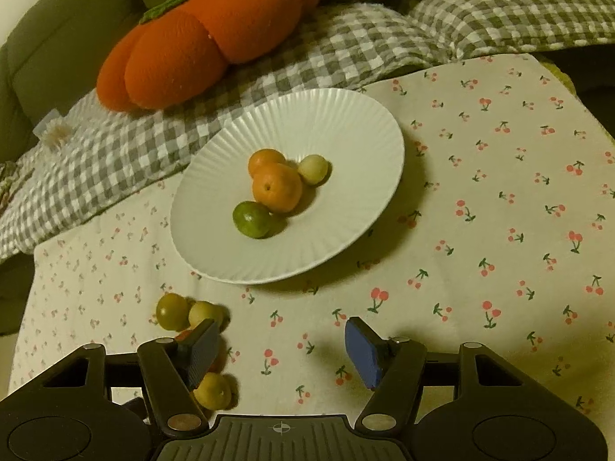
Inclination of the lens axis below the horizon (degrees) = 50
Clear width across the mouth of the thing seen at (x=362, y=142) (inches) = 7.8
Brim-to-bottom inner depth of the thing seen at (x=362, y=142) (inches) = 1.4
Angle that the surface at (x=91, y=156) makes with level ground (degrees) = 20
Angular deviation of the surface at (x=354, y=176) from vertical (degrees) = 63
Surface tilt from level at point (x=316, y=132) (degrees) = 29
